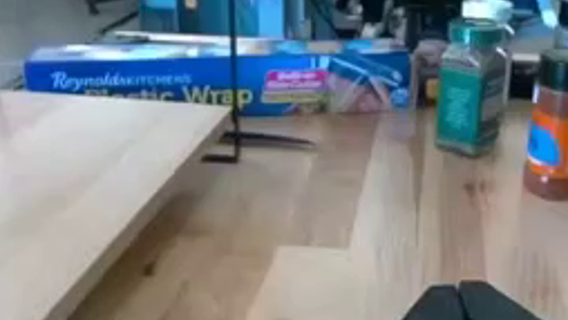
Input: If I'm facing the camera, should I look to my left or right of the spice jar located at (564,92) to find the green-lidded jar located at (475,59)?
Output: right
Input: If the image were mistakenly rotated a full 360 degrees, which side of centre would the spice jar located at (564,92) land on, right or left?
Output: right
